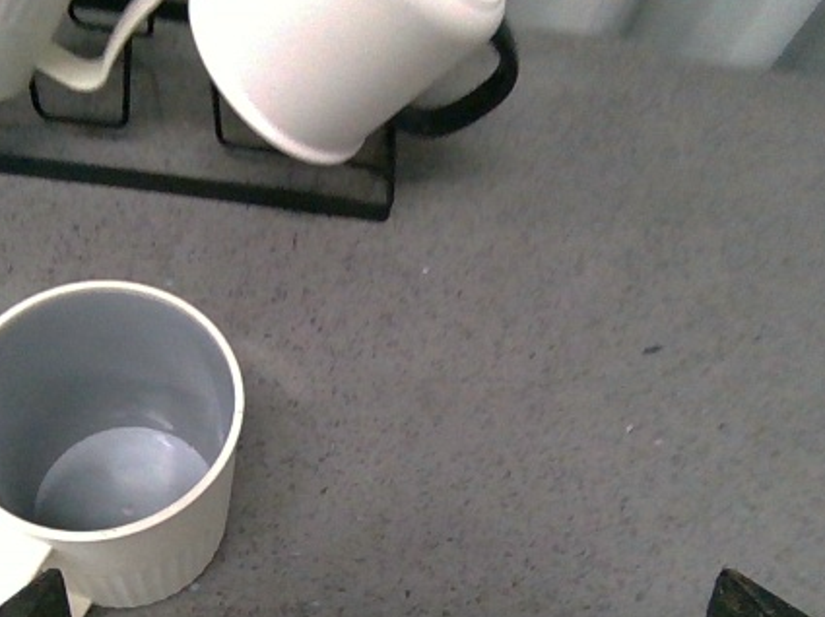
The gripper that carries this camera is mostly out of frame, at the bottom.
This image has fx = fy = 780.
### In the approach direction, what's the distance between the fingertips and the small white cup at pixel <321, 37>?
Approximately 8.7 inches.

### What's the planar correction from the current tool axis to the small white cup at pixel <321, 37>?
0.2 inches to the left / 2.0 inches up.

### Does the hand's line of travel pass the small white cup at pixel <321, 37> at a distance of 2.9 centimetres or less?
Nope.

